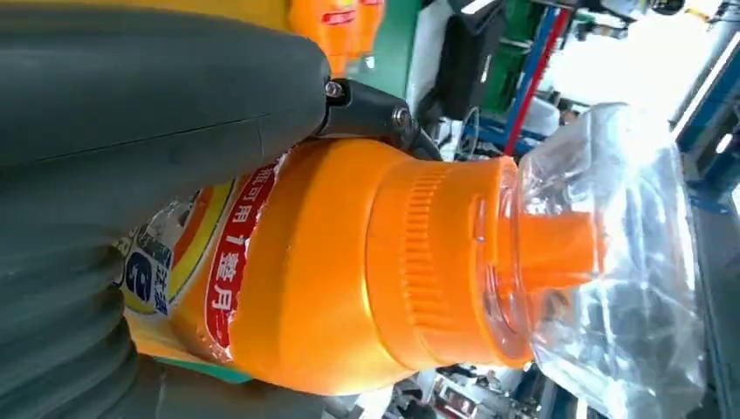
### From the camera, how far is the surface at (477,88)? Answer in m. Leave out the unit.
0.881

